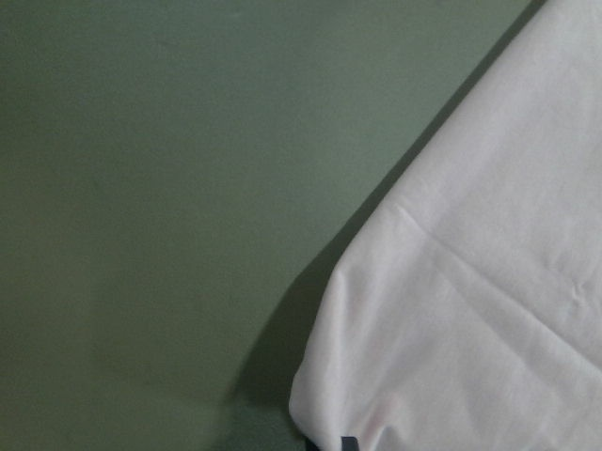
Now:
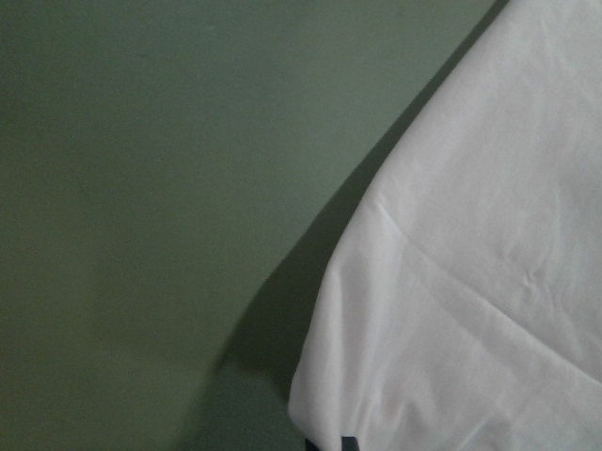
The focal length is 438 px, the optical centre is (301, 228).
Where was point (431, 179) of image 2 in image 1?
[470, 180]
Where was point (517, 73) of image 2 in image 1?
[565, 67]
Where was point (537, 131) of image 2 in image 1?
[586, 130]
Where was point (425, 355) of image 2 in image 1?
[462, 372]
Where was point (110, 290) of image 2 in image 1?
[123, 293]
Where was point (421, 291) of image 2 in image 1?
[459, 302]
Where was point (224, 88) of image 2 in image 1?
[249, 79]
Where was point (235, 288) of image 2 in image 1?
[257, 294]
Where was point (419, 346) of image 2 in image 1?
[455, 361]
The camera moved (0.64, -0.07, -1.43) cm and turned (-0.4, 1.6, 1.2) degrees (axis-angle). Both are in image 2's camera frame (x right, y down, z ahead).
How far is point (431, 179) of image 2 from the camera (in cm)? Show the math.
Match in image 1: (470, 180)
Lens distortion: small
Without the rotation = (470, 180) rotated by (0.4, -1.6, -1.2) degrees = (455, 174)
Shift in x = 455 − 431 = 24 px
Pixels from centre = 455 − 301 = 154 px
Depth = (focal length × move right − pixels from centre × move ahead) ÷ shift = (438 × 0.64 − 154 × (-1.43)) ÷ 24 = (280.32 − (-220.22)) ÷ 24 = 500.54 ÷ 24 = 20.9 cm
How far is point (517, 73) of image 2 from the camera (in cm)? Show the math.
Match in image 1: (565, 67)
Lens distortion: small
Without the rotation = (565, 67) rotated by (0.4, -1.6, -1.2) degrees = (546, 61)
Shift in x = 546 − 517 = 29 px
Pixels from centre = 546 − 301 = 245 px
Depth = (focal length × move right − pixels from centre × move ahead) ÷ shift = (438 × 0.64 − 245 × (-1.43)) ÷ 29 = (280.32 − (-350.35)) ÷ 29 = 630.67 ÷ 29 = 21.7 cm
